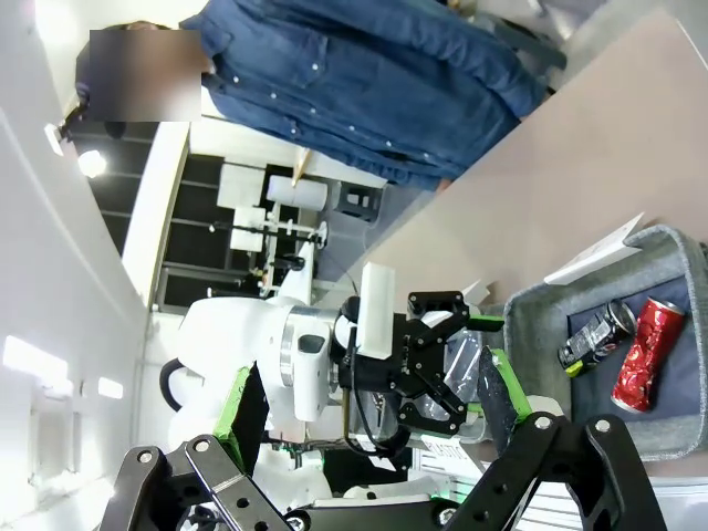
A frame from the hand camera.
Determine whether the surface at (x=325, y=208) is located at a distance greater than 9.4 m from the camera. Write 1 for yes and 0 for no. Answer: 0
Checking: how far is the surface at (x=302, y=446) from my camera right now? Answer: 1.93 m.
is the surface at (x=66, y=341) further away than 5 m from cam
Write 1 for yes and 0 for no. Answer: 0
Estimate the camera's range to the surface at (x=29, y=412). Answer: 1.84 m.
